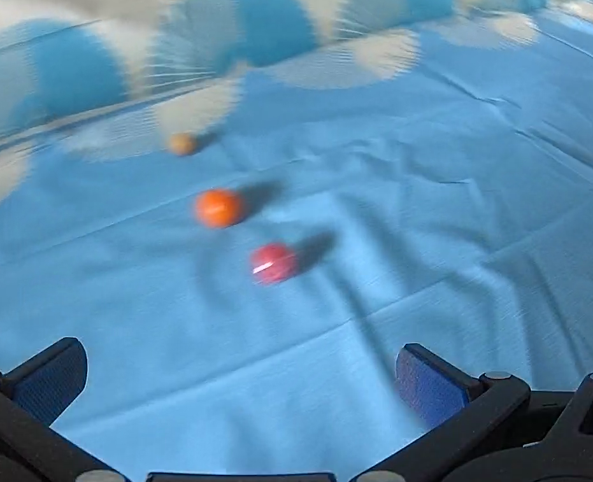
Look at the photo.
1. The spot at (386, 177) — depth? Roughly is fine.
It's roughly 46 cm from the lens.
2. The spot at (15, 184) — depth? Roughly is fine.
It's roughly 53 cm from the lens.
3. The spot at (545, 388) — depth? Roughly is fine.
It's roughly 27 cm from the lens.
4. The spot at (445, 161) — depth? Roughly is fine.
It's roughly 48 cm from the lens.
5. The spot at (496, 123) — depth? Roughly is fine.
It's roughly 52 cm from the lens.
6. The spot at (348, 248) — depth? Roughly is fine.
It's roughly 39 cm from the lens.
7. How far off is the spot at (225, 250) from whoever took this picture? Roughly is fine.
Roughly 41 cm from the viewpoint.
